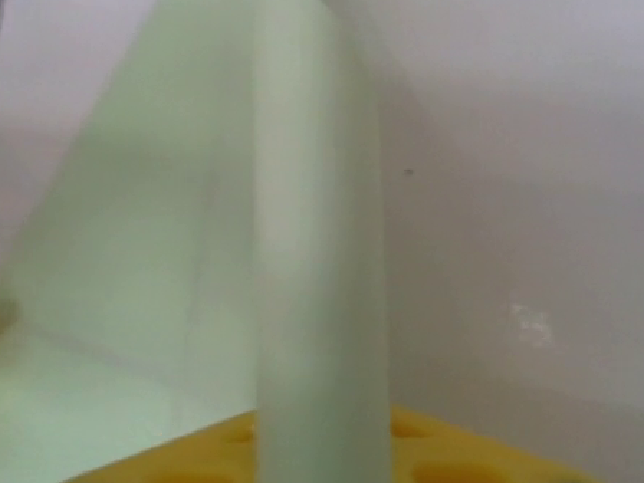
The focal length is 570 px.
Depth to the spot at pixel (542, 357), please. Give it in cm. 10.4 centimetres
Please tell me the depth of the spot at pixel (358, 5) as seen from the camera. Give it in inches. 4.9 inches
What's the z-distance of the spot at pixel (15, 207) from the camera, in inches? 6.5 inches
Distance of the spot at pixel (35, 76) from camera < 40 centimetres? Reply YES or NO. YES
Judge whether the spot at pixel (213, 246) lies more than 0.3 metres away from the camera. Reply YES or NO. NO
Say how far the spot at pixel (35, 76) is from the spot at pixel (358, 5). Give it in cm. 10.3 centimetres
